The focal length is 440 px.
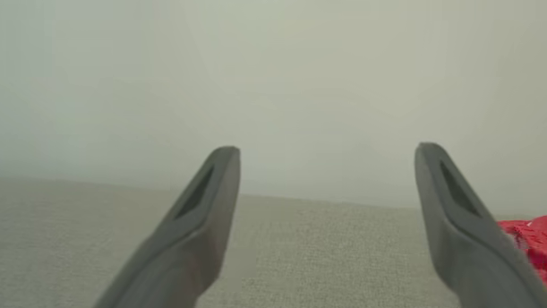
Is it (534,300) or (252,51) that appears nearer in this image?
(534,300)

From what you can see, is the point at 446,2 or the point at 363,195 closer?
the point at 446,2

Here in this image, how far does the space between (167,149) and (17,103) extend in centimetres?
21.3

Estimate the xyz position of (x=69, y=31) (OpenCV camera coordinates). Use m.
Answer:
(-0.252, -0.154, 0.582)

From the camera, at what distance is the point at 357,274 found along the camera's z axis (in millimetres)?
325

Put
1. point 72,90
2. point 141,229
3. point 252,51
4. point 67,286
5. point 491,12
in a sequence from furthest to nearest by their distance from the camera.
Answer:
point 72,90
point 252,51
point 491,12
point 141,229
point 67,286

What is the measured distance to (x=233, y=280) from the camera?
32.4 centimetres

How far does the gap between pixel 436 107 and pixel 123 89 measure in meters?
0.40

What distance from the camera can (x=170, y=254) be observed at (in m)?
0.08

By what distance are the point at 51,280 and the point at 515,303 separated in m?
0.33

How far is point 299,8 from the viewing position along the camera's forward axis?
1.663 feet

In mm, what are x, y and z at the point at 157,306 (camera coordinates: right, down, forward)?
(-18, 24, 74)

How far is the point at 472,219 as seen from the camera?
0.08 meters

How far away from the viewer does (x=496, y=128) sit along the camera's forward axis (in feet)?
1.65

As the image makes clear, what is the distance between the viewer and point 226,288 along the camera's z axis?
0.32m

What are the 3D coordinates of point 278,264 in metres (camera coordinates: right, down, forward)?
(0.005, 0.085, 0.340)

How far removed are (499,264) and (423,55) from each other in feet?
1.52

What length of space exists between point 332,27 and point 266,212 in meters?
0.24

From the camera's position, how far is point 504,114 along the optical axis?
0.49 meters

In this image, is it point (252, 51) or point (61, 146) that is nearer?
point (252, 51)

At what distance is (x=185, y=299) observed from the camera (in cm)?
8.1

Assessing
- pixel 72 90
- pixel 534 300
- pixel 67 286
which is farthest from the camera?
pixel 72 90

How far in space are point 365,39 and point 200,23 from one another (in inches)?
7.84
